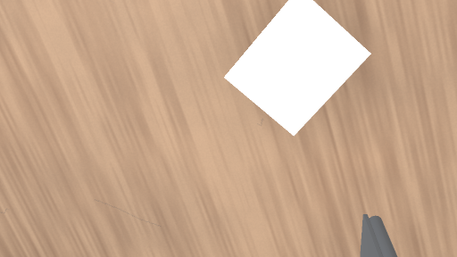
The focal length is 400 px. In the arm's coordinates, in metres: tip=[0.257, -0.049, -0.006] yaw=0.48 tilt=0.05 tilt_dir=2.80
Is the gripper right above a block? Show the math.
Block: at (297, 62)
Spot straight below the gripper: (225, 140)
Offset right in the image ~ 0.033 m
Offset up in the image ~ 0.040 m
Image right, in the arm's axes = (cos(yaw), sin(yaw)) = (cos(0.48), sin(0.48)) = (0.887, 0.462)
Image up, in the arm's axes = (-sin(yaw), cos(yaw)) = (-0.462, 0.887)
Move = offset right * image right + offset up * image up = 0.033 * (0.887, 0.462) + 0.040 * (-0.462, 0.887) = (0.011, 0.051) m
New position = tip + move = (0.257, -0.049) + (0.011, 0.051) = (0.268, 0.002) m
Distance to move = sqrt(0.011**2 + 0.051**2) = 0.052 m
Lined up (within 0.02 m)? 0.052 >= 0.02, so no
